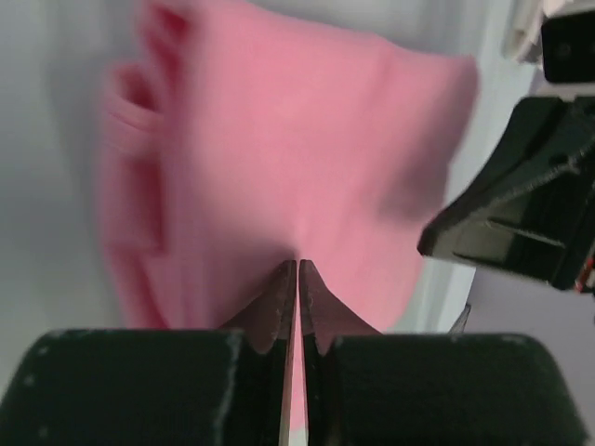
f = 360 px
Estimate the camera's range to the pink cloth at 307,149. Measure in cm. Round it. 16 cm
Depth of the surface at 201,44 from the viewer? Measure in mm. 103 mm
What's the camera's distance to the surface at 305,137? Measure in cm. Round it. 16 cm
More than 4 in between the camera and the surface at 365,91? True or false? true
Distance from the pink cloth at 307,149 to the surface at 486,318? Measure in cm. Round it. 79 cm
